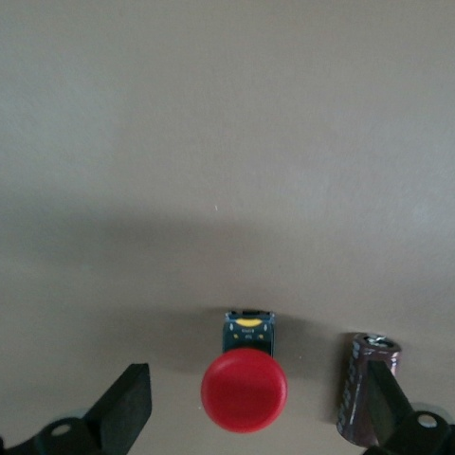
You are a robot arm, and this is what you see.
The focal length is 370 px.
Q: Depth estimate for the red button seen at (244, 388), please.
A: about 16.1 centimetres
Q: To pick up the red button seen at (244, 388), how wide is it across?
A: about 3.7 centimetres
